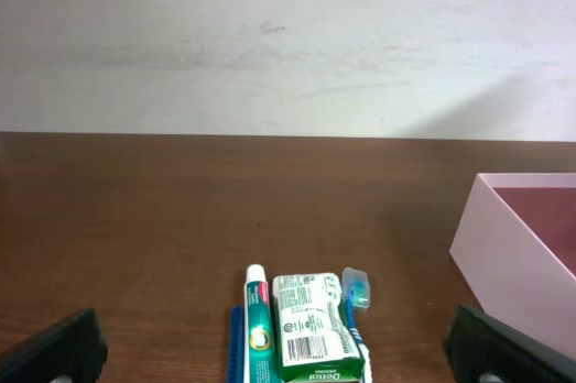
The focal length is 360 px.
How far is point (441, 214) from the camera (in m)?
0.430
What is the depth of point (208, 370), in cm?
26.0
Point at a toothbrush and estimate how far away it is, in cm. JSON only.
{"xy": [355, 278], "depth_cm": 32.0}
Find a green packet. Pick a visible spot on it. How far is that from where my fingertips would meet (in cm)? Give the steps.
Where the fingertips would meet: at (274, 325), depth ≈ 9.5 cm
Green packet: at (319, 358), depth ≈ 23.4 cm
Forward = object depth − fingertip depth = 23.4 − 9.5 = 13.9 cm
Right of the fingertips ≈ 2.8 cm
Down from the fingertips ≈ 7.1 cm
Straight-line distance = √(forward² + right² + down²) = √(13.9² + 2.8² + 7.1²) = 15.9 cm
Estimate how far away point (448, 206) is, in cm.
44.4
